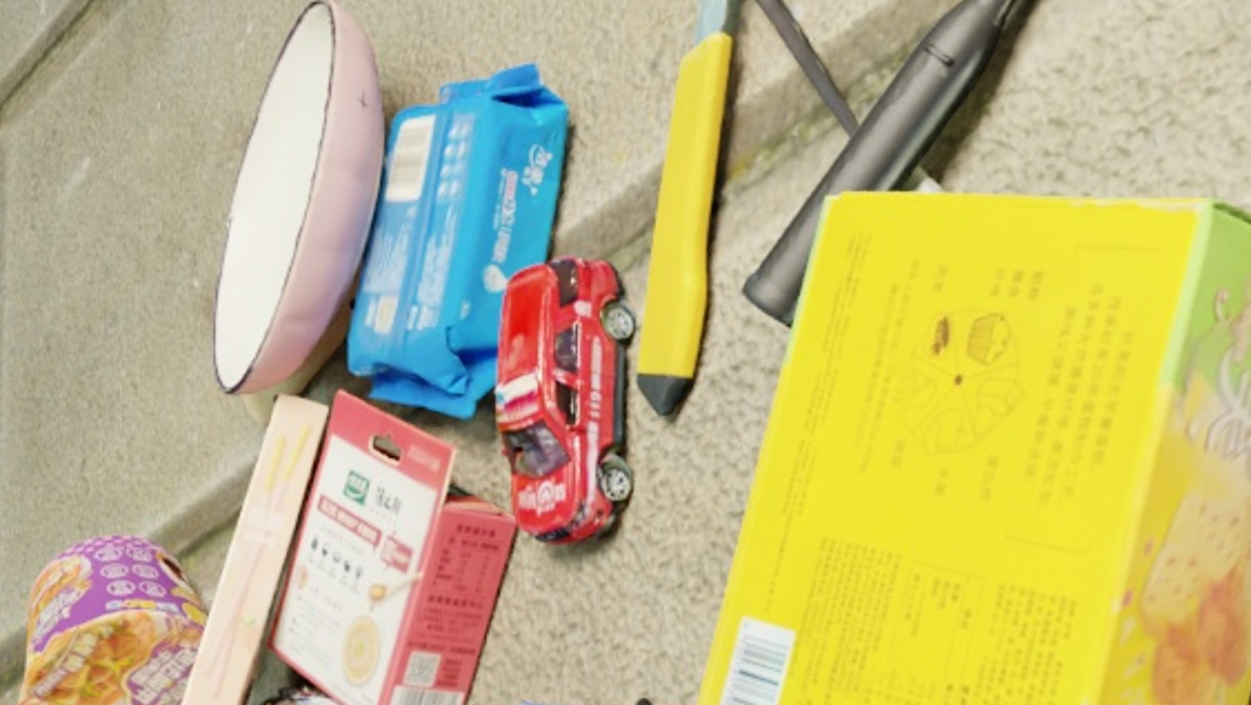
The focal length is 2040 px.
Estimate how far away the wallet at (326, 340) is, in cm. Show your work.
Edges: (360, 262), (240, 403)
Real span ≈ 9.5 cm
Apparent span = √((360 − 240)² + (403 − 262)²) = 185 px
Distance from the camera = focal length × real span ÷ apparent span = 2040 × 9.5 ÷ 185 = 104.8 cm
